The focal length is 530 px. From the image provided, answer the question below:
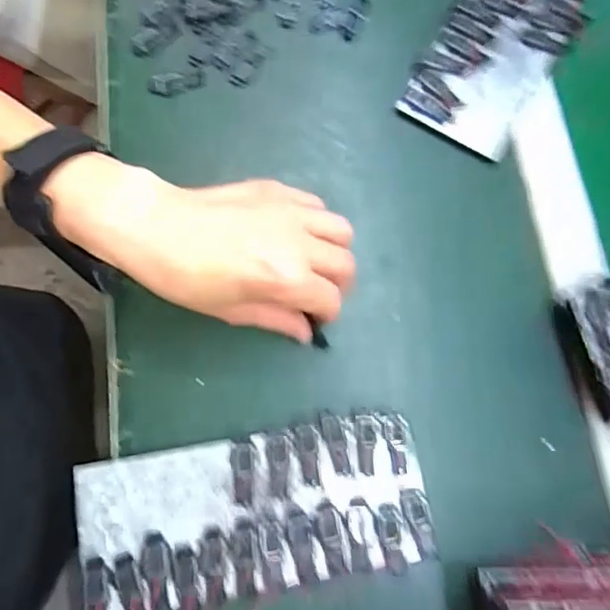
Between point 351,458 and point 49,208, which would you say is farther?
point 351,458

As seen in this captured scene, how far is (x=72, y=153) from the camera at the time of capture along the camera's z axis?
10.55 inches

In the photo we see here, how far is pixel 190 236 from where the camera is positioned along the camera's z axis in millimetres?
269

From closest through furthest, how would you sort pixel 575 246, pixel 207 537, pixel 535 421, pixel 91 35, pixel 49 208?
1. pixel 49 208
2. pixel 207 537
3. pixel 535 421
4. pixel 575 246
5. pixel 91 35

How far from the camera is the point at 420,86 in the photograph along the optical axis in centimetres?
38.4

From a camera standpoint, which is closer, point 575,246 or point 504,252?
point 504,252

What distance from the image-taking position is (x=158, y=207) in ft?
0.888

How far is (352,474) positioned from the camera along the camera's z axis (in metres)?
0.337

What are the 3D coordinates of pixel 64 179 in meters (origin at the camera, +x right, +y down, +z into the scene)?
(-0.123, -0.064, 0.259)

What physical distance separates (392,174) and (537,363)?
0.161 metres

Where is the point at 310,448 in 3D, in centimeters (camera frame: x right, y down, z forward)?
(0.2, 8.5, 33.4)

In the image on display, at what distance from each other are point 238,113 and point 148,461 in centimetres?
24.4

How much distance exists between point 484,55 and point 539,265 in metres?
0.166

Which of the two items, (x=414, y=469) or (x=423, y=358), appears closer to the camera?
(x=414, y=469)

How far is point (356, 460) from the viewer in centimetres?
33.9

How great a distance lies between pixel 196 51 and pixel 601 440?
1.250 ft

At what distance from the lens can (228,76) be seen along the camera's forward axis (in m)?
0.380

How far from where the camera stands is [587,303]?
0.349 m

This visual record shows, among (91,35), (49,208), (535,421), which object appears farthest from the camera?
(91,35)

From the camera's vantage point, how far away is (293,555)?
0.324m

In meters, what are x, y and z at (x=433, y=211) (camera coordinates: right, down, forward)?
(0.091, -0.068, 0.380)

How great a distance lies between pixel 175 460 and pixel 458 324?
0.677 ft

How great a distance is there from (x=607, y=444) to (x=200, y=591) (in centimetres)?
26.0
